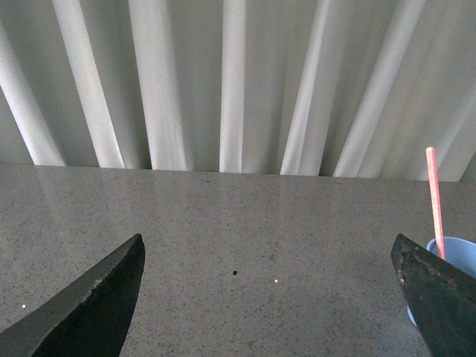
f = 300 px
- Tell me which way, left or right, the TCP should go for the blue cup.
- Easy: right.
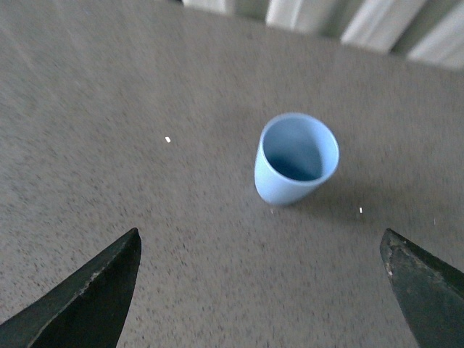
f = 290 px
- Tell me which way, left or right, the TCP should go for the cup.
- Easy: right.
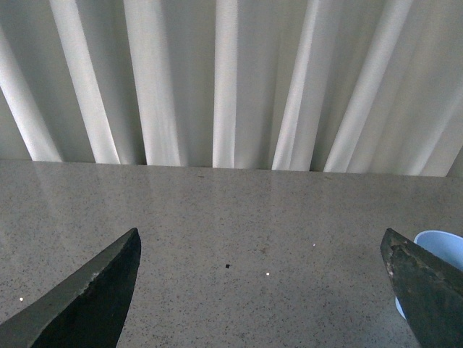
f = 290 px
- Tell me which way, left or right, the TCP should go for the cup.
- Easy: right.
